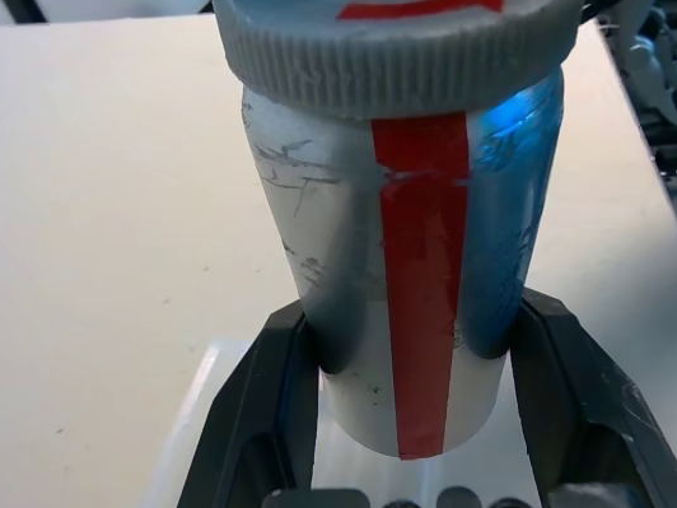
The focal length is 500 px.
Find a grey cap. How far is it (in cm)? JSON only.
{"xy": [345, 50], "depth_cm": 6.4}
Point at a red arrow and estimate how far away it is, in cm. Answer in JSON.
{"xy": [393, 12], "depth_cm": 6.4}
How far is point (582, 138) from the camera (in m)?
0.362
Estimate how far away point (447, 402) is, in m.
0.126
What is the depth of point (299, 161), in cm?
8.1
